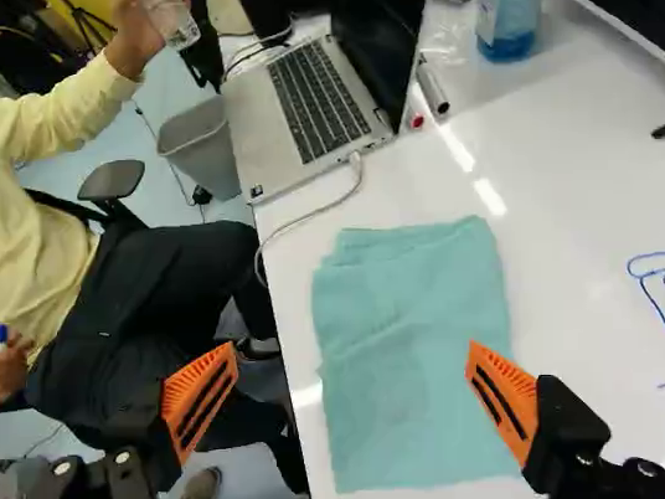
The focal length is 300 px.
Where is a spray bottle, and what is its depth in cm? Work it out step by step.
Location: (509, 19)
Endpoints: (477, 15), (538, 20)
Apparent span = sqrt((538 - 477)^2 + (20 - 15)^2) = 61 px
Actual span: about 7.4 cm
Distance = focal length * actual span / apparent span = 300 * 7.4 / 61 = 36.4 cm
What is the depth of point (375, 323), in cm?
27.7
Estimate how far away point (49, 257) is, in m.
0.583
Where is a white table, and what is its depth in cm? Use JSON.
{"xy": [597, 150], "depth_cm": 31.1}
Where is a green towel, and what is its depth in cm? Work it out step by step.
Location: (410, 360)
Endpoints: (401, 227), (428, 487)
Apparent span = sqrt((428 - 401)^2 + (487 - 227)^2) = 261 px
Actual span: about 23.9 cm
Distance = focal length * actual span / apparent span = 300 * 23.9 / 261 = 27.5 cm
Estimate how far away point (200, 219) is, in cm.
159.1
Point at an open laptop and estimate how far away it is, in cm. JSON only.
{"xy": [309, 104], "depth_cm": 45.2}
